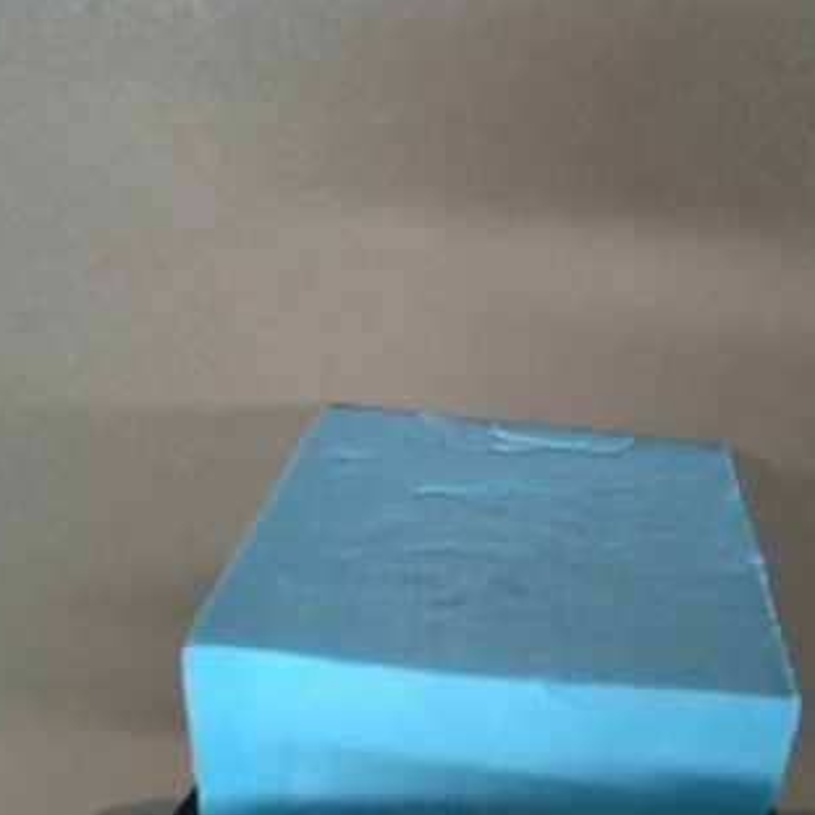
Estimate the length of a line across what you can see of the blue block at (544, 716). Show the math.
Actual size ≈ 6.2 cm
Endpoints: (189, 716), (797, 716)
Apparent size = 797 - 189 = 608 px
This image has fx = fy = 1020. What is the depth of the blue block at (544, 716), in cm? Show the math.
Depth = focal length × actual size / apparent size = 1020 × 6.2 / 608 = 10.4 cm
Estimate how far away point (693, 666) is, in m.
0.11
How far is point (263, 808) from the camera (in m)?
0.11
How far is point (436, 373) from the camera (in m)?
0.15
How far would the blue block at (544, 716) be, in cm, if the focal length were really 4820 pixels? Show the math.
Depth = focal length × actual size / apparent size = 4820 × 6.2 / 608 = 49.2 cm
